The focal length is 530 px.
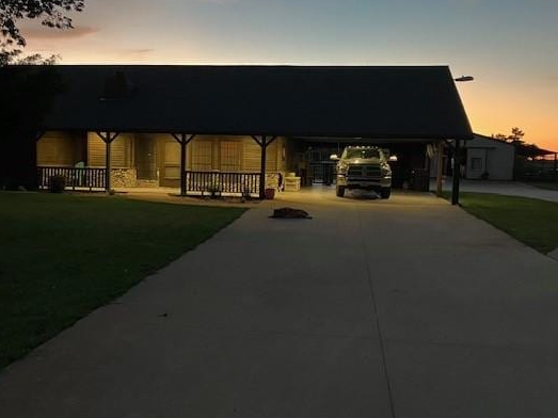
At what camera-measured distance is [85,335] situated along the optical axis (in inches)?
188

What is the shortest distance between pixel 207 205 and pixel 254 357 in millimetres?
13858

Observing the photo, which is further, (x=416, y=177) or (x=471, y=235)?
(x=416, y=177)

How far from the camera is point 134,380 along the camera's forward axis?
3861 millimetres

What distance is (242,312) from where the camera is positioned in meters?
5.66

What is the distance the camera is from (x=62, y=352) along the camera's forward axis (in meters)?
4.33

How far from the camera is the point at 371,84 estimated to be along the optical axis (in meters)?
24.3

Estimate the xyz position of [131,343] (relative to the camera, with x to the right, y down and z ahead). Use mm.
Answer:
(-1278, 1169, 4614)

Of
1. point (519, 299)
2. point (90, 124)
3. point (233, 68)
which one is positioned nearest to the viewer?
point (519, 299)

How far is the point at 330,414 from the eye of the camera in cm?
344

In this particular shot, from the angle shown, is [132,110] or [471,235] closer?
[471,235]

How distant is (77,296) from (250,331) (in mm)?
2168

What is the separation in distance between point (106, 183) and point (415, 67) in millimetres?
15129

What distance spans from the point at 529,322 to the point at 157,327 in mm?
3795

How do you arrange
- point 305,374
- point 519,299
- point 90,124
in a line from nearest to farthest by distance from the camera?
1. point 305,374
2. point 519,299
3. point 90,124

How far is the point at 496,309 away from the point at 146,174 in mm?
20998

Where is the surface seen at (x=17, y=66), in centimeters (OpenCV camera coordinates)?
(-575, -313, 1148)

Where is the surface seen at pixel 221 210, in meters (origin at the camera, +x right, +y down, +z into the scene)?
(-1.76, 0.05, 16.16)

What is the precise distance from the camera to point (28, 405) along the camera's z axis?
3.40 meters

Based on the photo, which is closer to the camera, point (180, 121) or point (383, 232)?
point (383, 232)

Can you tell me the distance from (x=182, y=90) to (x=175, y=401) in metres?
22.3

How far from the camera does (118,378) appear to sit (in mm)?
3889

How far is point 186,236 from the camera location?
10.7 metres
